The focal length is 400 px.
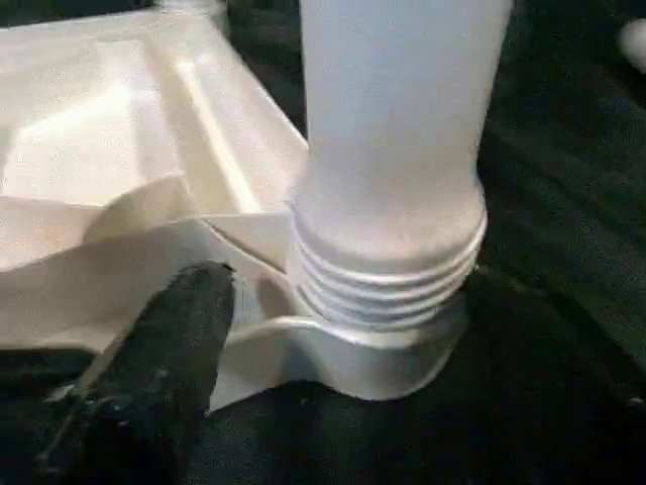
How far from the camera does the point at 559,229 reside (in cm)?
21.5

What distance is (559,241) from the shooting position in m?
0.208

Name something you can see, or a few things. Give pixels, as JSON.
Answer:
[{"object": "corner socket", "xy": [374, 354]}]

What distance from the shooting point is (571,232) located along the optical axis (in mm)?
213

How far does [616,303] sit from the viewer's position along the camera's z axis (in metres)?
0.179

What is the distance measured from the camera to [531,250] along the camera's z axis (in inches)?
8.03

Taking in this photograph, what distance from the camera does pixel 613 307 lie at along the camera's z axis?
0.177 meters
